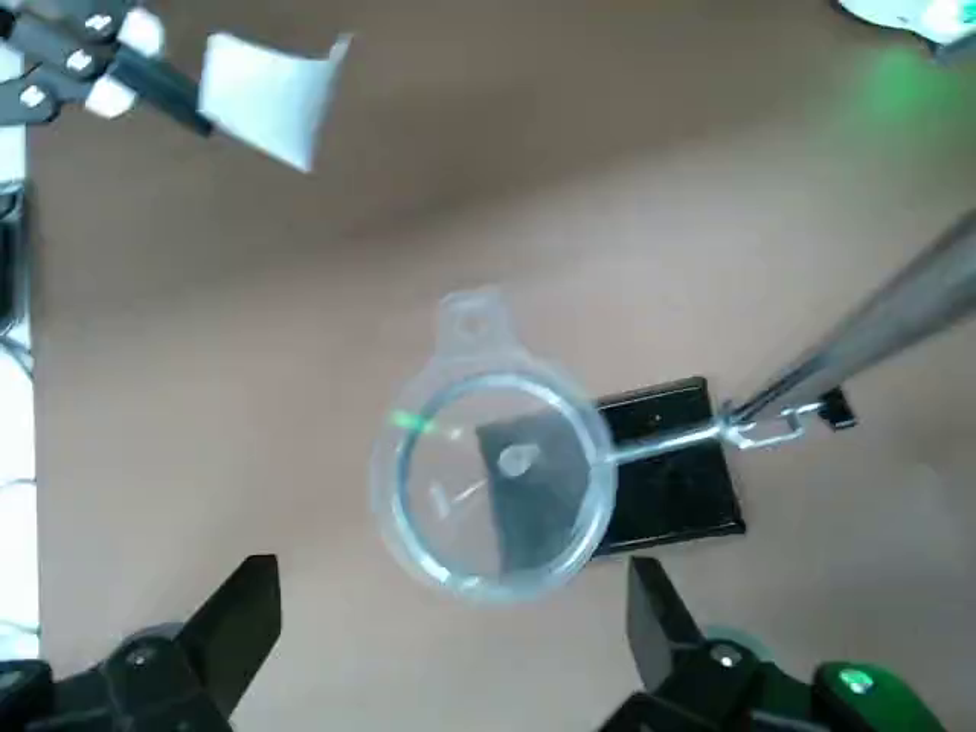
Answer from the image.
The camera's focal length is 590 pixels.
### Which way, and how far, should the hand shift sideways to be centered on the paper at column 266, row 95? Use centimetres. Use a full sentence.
Compared with the fingertips, the paper at column 266, row 95 sits off to the side by 12.3 centimeters to the left.

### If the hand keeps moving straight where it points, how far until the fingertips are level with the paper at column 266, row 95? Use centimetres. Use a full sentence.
Counting only the direction the gripper points, the paper at column 266, row 95 is ahead of the jaw tips by 20.1 centimeters.

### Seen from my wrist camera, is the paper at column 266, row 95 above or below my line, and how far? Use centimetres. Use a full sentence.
Seen from the wrist camera, the paper at column 266, row 95 sits off the gripper axis vertically, at 18.5 centimeters up.

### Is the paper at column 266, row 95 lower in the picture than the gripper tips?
No.

